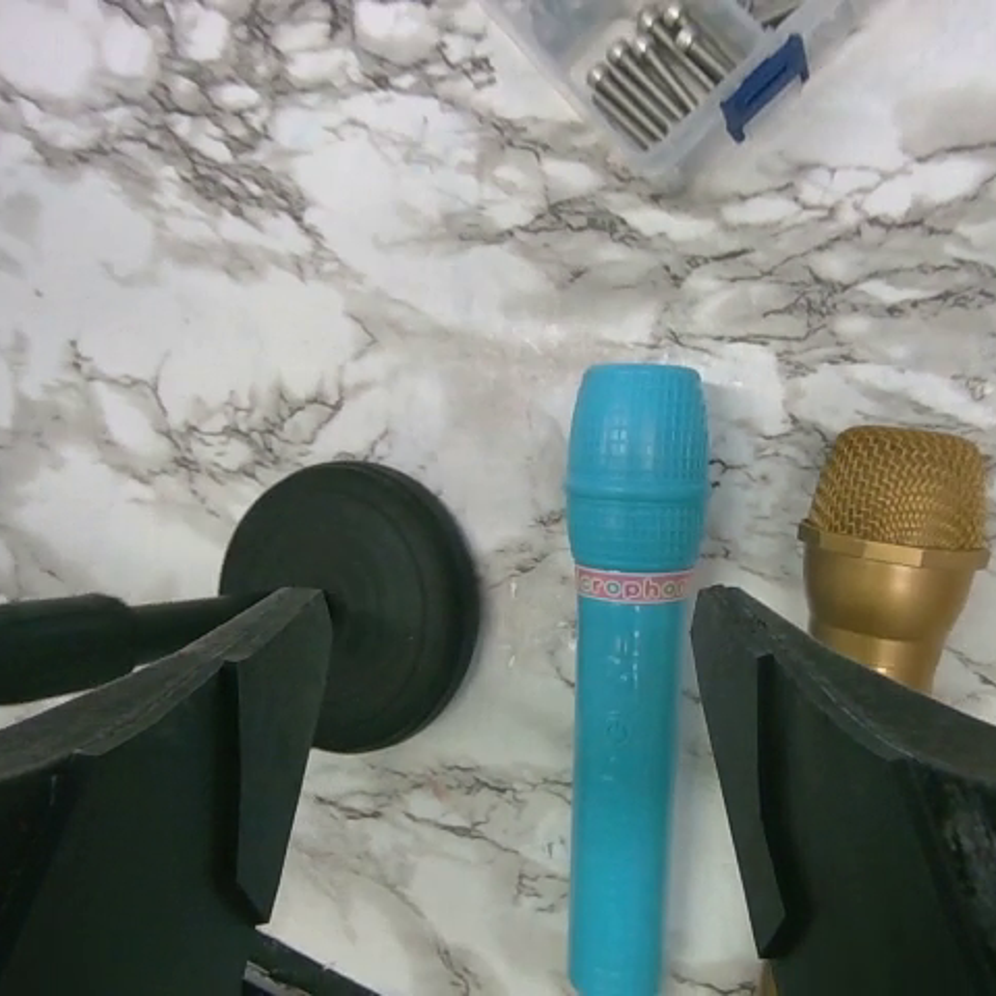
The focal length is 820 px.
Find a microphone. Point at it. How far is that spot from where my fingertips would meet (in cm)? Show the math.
Where the fingertips would meet: pixel (509, 610), depth ≈ 14.9 cm
Microphone: pixel (895, 523), depth ≈ 20.7 cm
Ahead = object depth - fingertip depth = 20.7 - 14.9 = 5.8 cm
Right of the fingertips ≈ 9.6 cm
Down from the fingertips ≈ -1.4 cm
Straight-line distance = √(ahead² + right² + down²) = √(5.8² + 9.6² + (-1.4)²) = 11.3 cm
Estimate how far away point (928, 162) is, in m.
0.244
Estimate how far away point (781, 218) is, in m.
0.260
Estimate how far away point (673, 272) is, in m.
0.272
